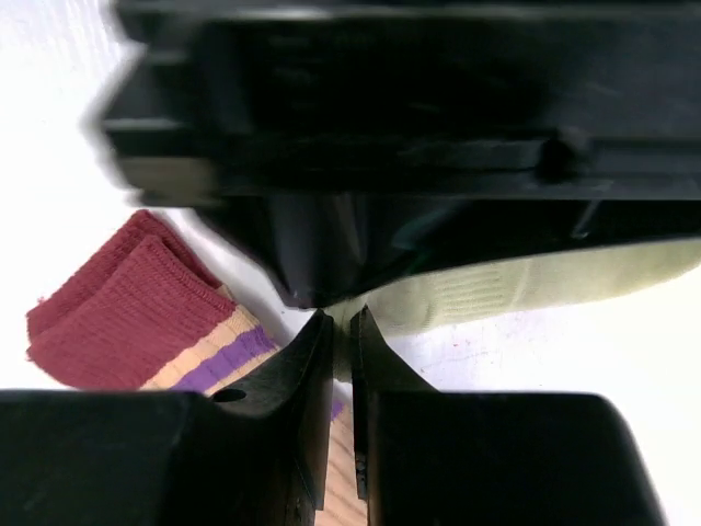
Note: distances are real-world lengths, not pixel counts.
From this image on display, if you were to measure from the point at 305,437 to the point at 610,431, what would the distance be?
5.6 cm

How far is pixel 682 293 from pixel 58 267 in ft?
0.800

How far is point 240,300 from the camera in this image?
0.171m

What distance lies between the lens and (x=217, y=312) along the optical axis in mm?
155

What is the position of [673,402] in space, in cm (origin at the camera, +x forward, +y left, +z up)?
(18.2, -13.4, -6.1)

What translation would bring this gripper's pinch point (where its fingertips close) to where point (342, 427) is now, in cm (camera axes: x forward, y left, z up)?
(2.9, 0.2, -5.1)

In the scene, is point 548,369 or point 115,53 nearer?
point 115,53

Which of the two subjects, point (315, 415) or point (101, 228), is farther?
point (101, 228)

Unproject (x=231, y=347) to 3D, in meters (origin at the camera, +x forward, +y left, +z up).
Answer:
(0.164, 0.049, -0.033)

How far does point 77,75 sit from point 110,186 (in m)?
0.038

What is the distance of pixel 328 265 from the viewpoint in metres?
0.099

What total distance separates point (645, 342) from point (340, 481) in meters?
0.141

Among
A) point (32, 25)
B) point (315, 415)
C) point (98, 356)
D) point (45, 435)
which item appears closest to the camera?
point (45, 435)

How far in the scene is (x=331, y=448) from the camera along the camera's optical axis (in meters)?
0.182

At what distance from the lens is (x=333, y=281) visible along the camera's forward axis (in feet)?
0.349

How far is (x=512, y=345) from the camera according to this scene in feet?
0.573

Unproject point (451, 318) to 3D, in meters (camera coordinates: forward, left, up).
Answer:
(0.164, -0.035, -0.022)

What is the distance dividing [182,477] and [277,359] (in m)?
0.061

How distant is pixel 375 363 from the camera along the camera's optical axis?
9.3cm

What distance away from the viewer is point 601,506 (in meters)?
0.028

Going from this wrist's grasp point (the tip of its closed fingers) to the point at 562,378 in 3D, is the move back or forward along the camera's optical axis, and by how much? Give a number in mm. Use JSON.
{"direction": "forward", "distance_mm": 30}

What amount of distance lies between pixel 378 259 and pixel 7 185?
0.491 feet

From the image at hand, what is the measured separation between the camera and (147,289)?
0.149 m

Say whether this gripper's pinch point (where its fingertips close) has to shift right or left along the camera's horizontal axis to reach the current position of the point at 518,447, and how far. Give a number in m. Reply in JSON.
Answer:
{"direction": "right", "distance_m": 0.017}

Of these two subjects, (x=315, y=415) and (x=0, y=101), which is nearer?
(x=315, y=415)

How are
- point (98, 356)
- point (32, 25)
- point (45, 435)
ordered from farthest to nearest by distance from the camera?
point (98, 356)
point (32, 25)
point (45, 435)

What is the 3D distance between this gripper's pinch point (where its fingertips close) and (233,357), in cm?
5.0
